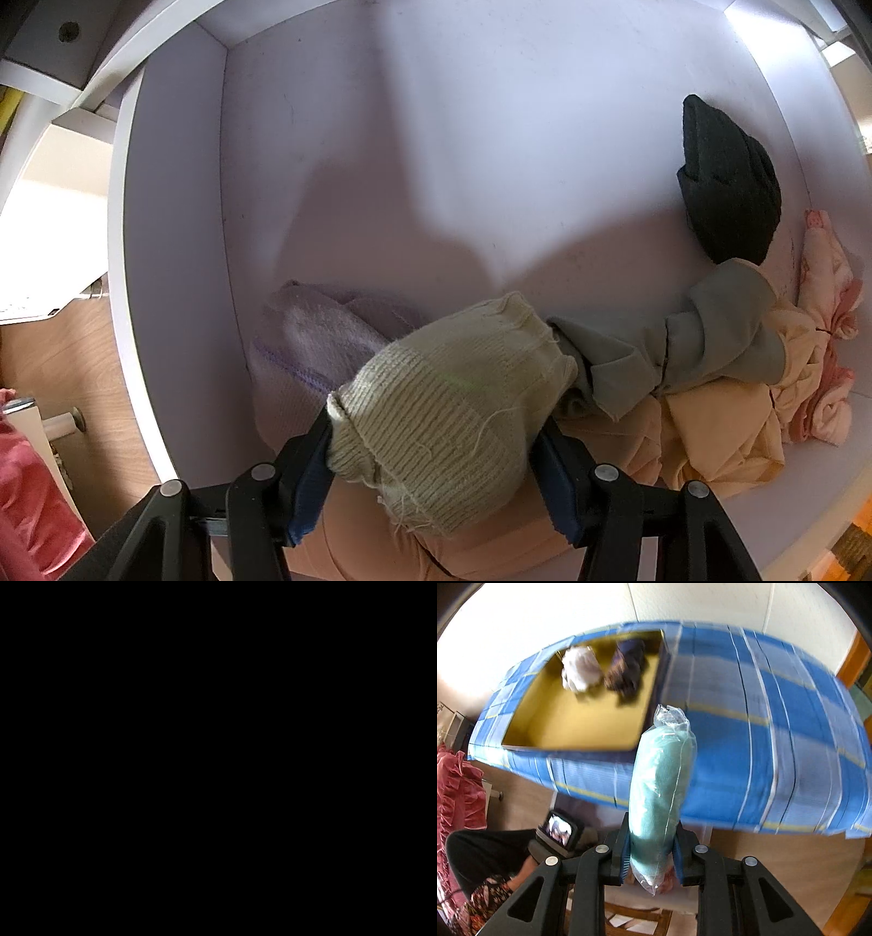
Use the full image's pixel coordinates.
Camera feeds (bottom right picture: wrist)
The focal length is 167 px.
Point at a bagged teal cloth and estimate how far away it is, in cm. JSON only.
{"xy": [660, 789], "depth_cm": 8.4}
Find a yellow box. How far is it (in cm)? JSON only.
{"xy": [578, 724], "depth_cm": 25.9}
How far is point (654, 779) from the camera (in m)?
0.08
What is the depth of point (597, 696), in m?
0.27
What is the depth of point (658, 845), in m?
0.09
